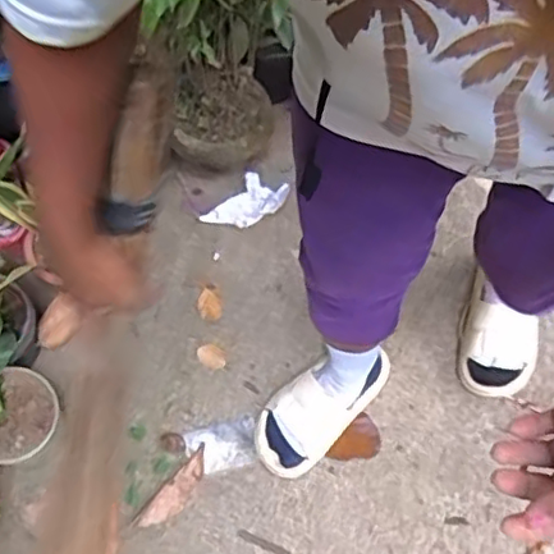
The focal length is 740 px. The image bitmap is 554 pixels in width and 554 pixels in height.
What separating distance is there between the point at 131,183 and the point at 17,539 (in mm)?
702

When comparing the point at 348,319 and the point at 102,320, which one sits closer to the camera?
the point at 102,320

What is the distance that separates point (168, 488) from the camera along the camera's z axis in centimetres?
103.5

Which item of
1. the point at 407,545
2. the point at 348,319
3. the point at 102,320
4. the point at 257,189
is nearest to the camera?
the point at 102,320

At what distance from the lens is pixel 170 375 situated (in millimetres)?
1102

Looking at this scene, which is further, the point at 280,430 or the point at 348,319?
the point at 280,430

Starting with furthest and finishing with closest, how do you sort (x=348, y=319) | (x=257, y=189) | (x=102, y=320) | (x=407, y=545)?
(x=257, y=189) → (x=407, y=545) → (x=348, y=319) → (x=102, y=320)

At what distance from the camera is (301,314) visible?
1.15m

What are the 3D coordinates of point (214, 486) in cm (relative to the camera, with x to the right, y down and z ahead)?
(-8.8, 29.3, 104.4)

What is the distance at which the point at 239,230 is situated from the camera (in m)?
1.21

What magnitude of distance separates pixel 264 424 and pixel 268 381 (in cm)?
6.7

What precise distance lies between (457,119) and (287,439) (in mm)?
773

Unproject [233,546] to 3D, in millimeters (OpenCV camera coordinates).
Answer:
(-59, 367, 1017)

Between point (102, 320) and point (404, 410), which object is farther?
point (404, 410)

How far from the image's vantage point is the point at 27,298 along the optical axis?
104.6 centimetres

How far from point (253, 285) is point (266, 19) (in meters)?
0.40

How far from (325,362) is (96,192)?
65.6 cm

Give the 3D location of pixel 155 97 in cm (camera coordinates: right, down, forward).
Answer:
(-7.9, -11.7, 47.9)

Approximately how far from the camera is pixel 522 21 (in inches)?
10.59

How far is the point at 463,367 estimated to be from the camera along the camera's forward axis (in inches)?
43.22

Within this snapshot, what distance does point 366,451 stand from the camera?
1.07 meters

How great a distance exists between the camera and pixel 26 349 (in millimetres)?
1062

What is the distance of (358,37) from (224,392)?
86.8 centimetres
